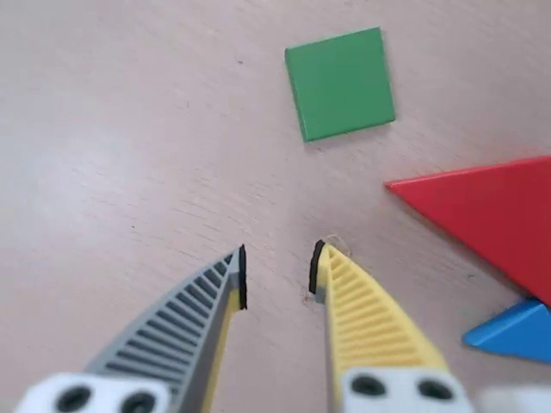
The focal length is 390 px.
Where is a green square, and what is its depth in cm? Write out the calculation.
Location: (339, 82)
Endpoints: (293, 95), (388, 73)
Size in pixels = sqrt((388 - 293)^2 + (95 - 73)^2) = 98 px
Real size ≈ 3.7 cm
Distance from the camera = focal length * real size / size in pixels = 390 * 3.7 / 98 = 14.7 cm
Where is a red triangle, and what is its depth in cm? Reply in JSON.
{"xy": [490, 214], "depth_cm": 15.9}
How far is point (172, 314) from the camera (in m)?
0.095
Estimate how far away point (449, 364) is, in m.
0.175
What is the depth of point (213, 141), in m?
0.157
